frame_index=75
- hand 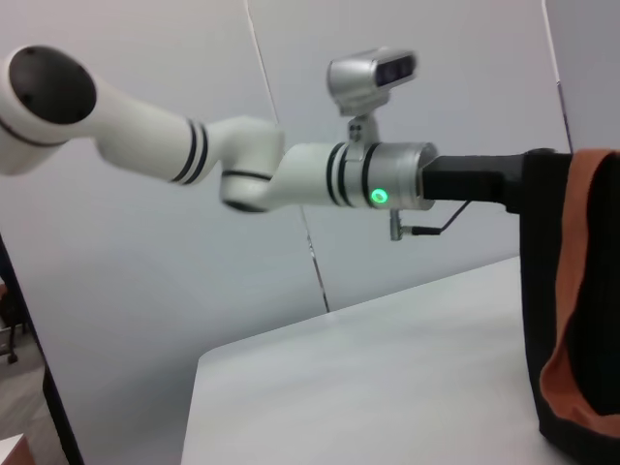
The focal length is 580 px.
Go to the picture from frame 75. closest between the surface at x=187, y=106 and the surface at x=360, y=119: The surface at x=360, y=119
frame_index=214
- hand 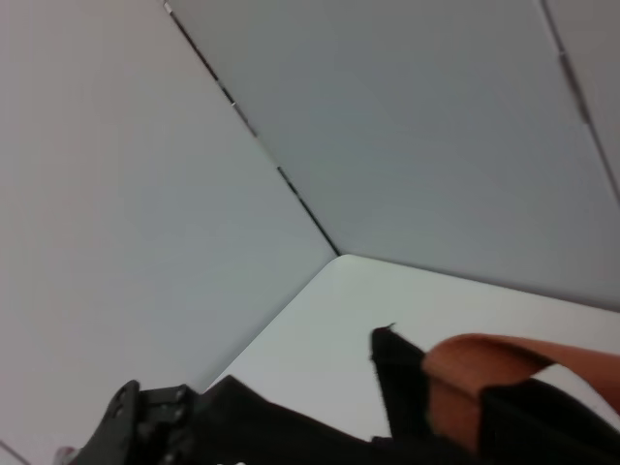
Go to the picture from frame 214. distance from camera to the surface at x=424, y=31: 370 mm
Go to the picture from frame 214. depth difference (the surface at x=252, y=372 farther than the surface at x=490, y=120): 254 mm
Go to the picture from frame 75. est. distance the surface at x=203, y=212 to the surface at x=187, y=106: 148 mm
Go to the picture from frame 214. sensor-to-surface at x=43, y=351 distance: 599 mm
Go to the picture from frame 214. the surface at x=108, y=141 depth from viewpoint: 612 mm
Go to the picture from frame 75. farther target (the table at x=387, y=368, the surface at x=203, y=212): The surface at x=203, y=212
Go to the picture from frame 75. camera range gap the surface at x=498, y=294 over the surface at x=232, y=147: 156 mm
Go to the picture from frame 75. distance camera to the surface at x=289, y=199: 586 mm
